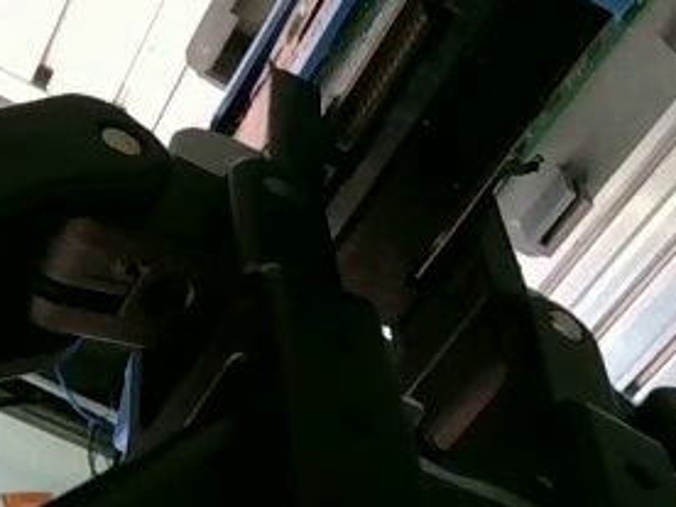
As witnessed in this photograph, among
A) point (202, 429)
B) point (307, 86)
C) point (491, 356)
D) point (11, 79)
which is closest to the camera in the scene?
point (202, 429)

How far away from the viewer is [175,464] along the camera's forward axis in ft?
0.264

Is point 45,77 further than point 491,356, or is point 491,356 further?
point 45,77

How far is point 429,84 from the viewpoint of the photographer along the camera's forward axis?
0.438 feet

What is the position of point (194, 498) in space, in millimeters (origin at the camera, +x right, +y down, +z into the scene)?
(-12, 20, 78)

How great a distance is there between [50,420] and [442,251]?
1387 millimetres

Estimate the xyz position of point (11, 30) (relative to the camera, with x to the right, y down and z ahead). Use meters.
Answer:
(-0.157, -0.107, 0.457)

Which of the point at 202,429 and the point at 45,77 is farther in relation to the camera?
the point at 45,77

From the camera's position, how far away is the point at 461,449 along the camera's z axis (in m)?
0.121

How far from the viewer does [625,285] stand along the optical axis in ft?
1.672

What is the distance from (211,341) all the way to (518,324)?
0.040 meters

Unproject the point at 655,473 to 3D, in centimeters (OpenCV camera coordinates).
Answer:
(3.1, 2.2, 9.6)

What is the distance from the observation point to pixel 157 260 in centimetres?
10.9

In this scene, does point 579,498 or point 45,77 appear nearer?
point 579,498

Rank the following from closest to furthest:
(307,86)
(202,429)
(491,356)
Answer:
1. (202,429)
2. (491,356)
3. (307,86)

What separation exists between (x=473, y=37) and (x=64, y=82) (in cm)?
37.7

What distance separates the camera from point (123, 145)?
0.109 metres

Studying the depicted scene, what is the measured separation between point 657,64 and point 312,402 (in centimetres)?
40.2

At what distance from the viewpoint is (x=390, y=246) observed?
0.466ft

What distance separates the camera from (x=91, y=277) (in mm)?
107

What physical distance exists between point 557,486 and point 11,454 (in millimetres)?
1500

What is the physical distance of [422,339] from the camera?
0.138m

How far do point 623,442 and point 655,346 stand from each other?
0.454 metres
